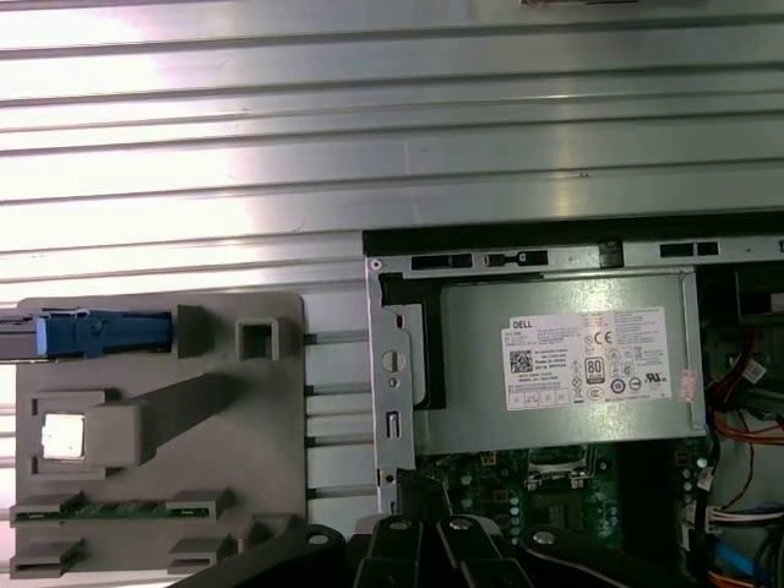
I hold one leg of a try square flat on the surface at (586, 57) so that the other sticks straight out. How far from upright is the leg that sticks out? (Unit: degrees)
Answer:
about 0 degrees
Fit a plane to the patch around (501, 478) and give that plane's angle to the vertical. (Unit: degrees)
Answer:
about 90 degrees
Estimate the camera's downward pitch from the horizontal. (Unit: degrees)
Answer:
about 86 degrees
